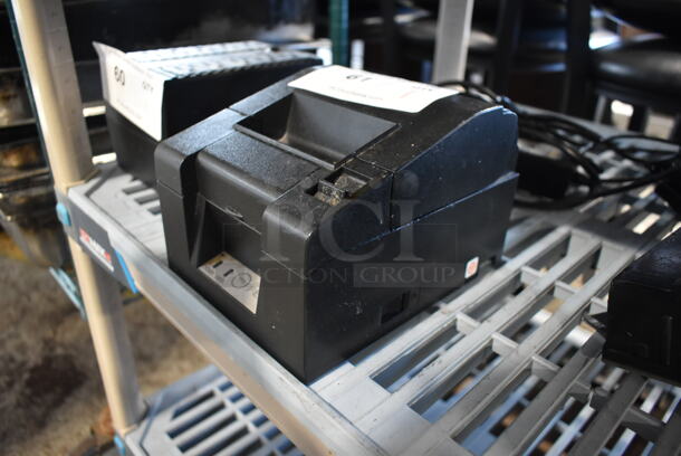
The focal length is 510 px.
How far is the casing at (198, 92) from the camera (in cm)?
49.7
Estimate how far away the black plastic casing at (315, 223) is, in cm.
34.2
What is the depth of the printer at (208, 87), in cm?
49.7
